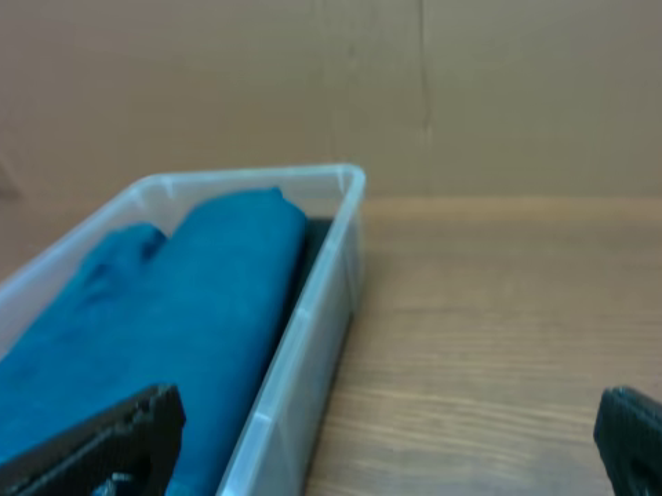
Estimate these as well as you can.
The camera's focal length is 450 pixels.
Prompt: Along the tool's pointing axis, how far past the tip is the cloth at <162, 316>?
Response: 19.0 cm

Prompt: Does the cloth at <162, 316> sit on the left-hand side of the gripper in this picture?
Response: Yep

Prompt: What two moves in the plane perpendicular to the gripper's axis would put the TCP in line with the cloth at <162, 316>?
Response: Left by 16.0 cm and down by 10.3 cm

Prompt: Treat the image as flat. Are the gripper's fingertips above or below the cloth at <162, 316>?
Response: Below

